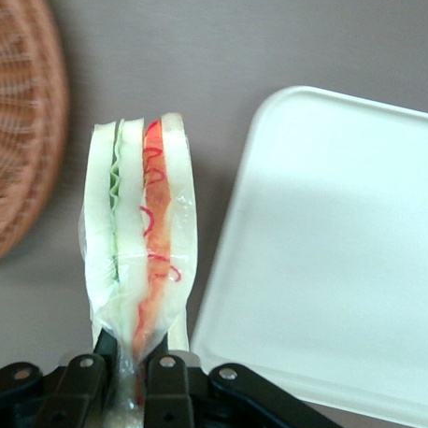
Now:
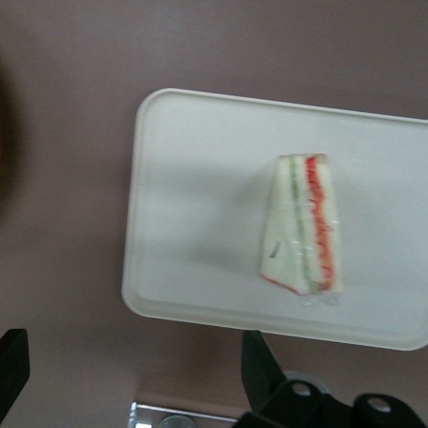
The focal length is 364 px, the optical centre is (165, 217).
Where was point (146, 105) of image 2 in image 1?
[271, 106]
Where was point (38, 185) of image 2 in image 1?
hidden
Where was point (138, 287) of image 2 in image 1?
[211, 342]
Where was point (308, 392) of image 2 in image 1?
on the gripper
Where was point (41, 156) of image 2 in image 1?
hidden
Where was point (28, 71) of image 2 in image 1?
[110, 42]
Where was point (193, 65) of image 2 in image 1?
[343, 58]
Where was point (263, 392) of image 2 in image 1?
on the gripper
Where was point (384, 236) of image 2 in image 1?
out of view
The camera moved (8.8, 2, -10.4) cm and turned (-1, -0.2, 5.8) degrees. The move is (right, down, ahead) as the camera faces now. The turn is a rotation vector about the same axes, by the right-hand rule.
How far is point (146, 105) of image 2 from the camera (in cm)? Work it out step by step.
Same point in image 1: (271, 106)
Lens distortion: small
Corrected for the turn = (271, 106) rotated by (1, 0.2, -5.8) degrees = (261, 89)
Disparity in x = 261 − 146 = 115 px
Pixels from centre = 261 − 165 = 96 px
Depth = (focal length × move right − pixels from centre × move ahead) ÷ disparity = (364 × 8.8 − 96 × (-10.4)) ÷ 115 = (3203.2 − (-998.4)) ÷ 115 = 4201.6 ÷ 115 = 36.5 cm
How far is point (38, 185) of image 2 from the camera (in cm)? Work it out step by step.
Same point in image 1: hidden, so can't triangulate
Estimated depth ≈ 41.0 cm
